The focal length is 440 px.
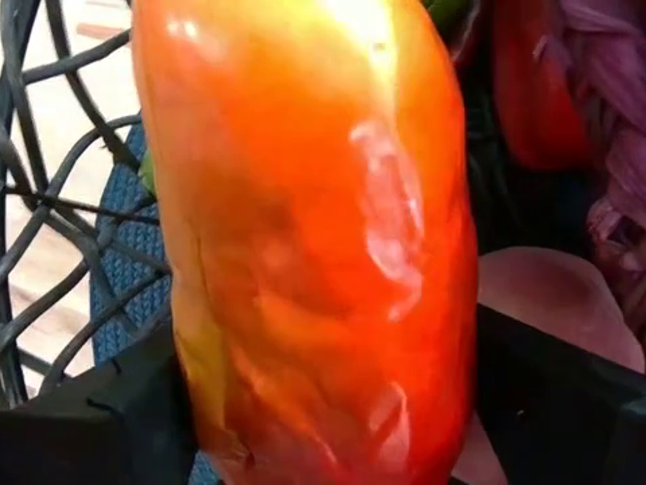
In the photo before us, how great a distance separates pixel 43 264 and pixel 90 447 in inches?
7.92

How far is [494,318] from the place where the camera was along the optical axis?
0.09m

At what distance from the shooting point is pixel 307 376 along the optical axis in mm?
67

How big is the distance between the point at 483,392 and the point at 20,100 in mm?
125

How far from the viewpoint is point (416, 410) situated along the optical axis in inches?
2.77

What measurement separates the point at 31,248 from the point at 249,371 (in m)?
0.20

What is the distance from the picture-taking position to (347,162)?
0.205 feet

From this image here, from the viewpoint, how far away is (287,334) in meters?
0.07

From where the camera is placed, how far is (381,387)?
0.07 meters

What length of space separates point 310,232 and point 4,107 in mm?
87

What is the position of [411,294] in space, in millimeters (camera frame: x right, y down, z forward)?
(14, 8, 68)

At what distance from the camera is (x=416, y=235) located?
6.7 cm

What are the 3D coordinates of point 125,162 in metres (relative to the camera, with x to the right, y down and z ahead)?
(-0.099, -0.040, 0.213)

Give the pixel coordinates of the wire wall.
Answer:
[38, 270]

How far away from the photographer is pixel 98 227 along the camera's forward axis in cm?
21.1
